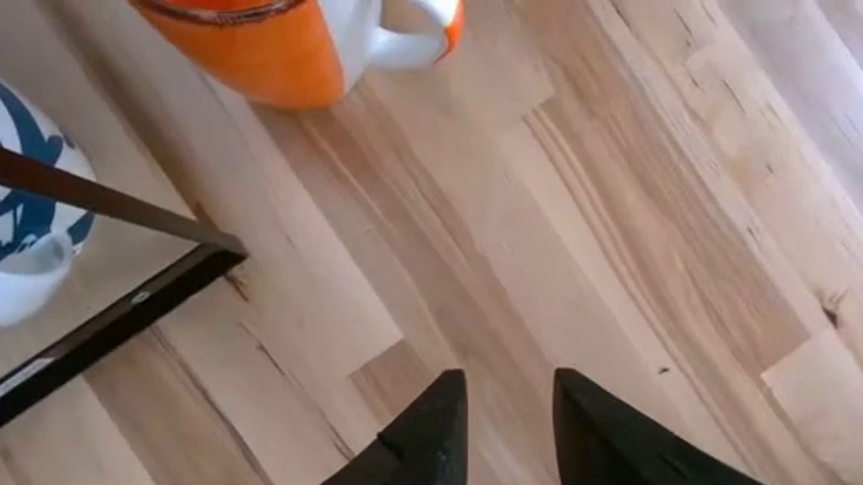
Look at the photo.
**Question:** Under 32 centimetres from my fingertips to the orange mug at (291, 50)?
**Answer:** Yes

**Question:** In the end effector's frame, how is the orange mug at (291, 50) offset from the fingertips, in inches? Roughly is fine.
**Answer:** Shift 3 inches to the left, 3 inches up and 4 inches forward.

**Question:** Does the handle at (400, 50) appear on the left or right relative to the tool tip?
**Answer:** It's left for the handle at (400, 50).

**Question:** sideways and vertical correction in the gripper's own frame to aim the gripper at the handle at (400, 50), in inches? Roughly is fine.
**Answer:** The in-plane displacement from the gripper axis to the handle at (400, 50) amounts to 1 inch to the left and 3 inches up.

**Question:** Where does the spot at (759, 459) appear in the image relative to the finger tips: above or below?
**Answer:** In the image, the spot at (759, 459) is below the finger tips.

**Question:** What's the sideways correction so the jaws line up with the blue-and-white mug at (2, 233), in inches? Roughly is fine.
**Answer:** Should be 6 inches to the left.

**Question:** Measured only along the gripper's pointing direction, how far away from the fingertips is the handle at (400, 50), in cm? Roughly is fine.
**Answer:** I'd say 14 centimetres.

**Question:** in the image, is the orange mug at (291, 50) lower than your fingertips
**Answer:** No.

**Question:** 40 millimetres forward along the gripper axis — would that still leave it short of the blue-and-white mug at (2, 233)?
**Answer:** Yes

